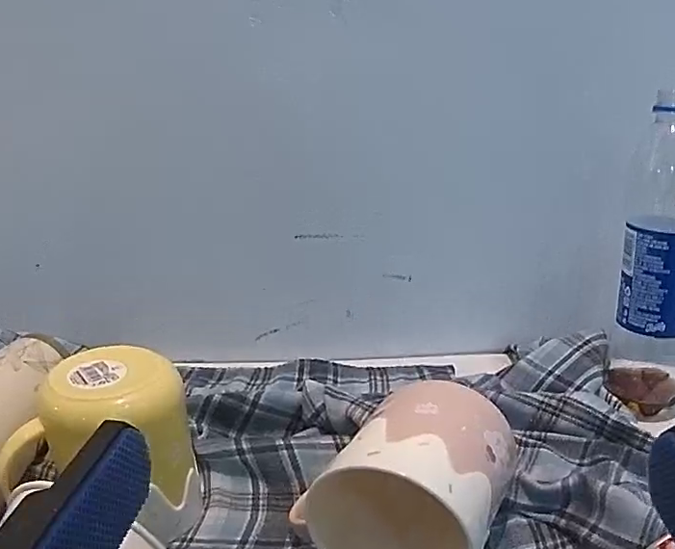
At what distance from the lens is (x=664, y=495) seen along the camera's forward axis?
0.10 meters

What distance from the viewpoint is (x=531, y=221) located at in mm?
491

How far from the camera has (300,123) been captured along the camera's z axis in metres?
0.46

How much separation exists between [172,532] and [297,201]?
0.28 meters

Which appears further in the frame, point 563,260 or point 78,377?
point 563,260

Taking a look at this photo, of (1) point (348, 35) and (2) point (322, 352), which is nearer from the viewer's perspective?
(1) point (348, 35)

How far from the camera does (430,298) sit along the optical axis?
1.675 ft

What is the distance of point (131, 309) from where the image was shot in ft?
1.66

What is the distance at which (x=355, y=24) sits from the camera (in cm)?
43.8

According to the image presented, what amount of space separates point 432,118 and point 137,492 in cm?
41.0

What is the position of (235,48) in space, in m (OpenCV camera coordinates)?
(-0.084, -0.178, 0.443)

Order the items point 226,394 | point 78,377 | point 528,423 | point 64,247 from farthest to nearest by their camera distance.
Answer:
point 64,247 → point 226,394 → point 528,423 → point 78,377

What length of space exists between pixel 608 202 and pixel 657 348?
15.9 centimetres

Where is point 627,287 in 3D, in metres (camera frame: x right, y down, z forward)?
(0.208, 0.011, 0.390)

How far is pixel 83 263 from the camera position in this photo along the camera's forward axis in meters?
0.49

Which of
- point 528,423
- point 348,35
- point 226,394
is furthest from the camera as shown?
point 348,35

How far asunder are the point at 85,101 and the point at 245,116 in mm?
140

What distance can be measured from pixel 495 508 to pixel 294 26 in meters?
0.37

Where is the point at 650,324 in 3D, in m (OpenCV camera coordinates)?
(0.220, 0.037, 0.377)

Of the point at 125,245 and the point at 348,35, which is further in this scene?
the point at 125,245

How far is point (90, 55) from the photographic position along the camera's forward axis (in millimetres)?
439

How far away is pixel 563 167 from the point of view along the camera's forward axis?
18.73 inches

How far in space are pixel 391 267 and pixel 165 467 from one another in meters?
0.27
